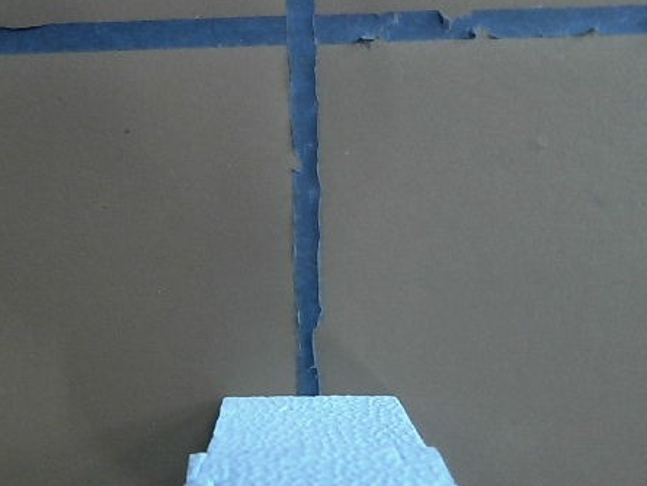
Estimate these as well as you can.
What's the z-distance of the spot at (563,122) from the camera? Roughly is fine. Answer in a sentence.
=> The spot at (563,122) appears at a camera distance of 24 centimetres.
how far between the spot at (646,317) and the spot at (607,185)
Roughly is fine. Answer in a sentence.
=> As the crow flies, the spot at (646,317) to the spot at (607,185) is 5 centimetres.
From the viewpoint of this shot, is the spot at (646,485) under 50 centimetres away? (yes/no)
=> yes
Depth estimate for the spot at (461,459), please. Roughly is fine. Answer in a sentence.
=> The distance from the camera to the spot at (461,459) is 24 centimetres.
